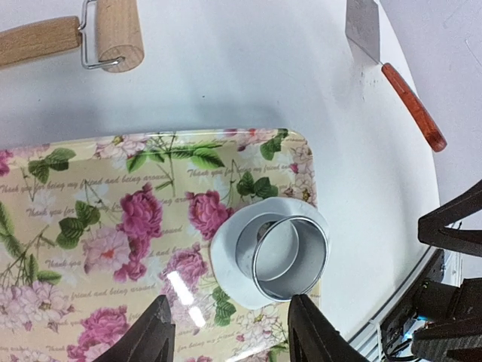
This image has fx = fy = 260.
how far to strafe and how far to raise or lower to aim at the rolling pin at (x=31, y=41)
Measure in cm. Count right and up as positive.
-13.0, 11.6

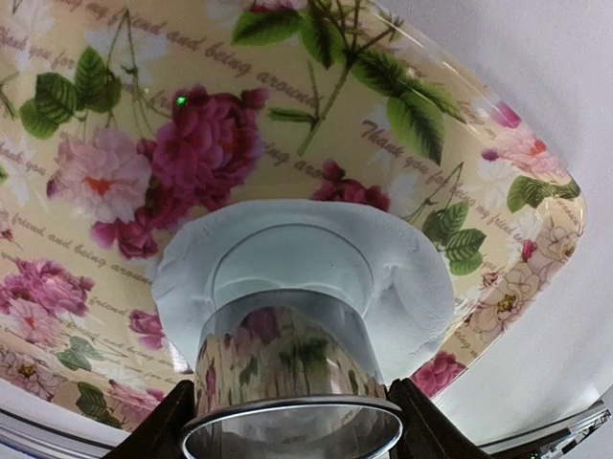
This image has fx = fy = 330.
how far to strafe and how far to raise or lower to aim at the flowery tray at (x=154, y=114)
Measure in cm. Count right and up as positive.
-4.1, 8.0

